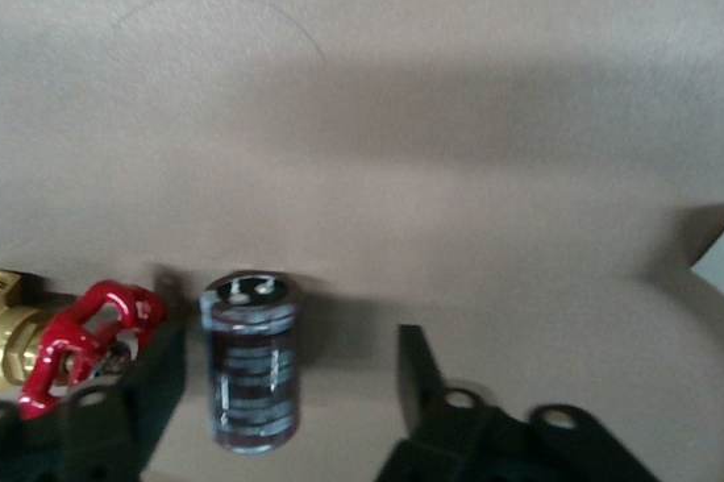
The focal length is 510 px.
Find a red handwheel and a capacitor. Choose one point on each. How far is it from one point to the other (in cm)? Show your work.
Red handwheel: pixel (63, 337), depth ≈ 13.2 cm
Capacitor: pixel (248, 307), depth ≈ 14.4 cm
Offset in the image plane ≈ 4.7 cm
Depth offset = 14.4 − 13.2 = 1.2 cm
Distance = √(offset in the image plane² + depth offset²) = √(4.7² + 1.2²) = 4.9 cm
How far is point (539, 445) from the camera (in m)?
0.100
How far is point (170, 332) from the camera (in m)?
0.149
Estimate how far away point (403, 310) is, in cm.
16.7
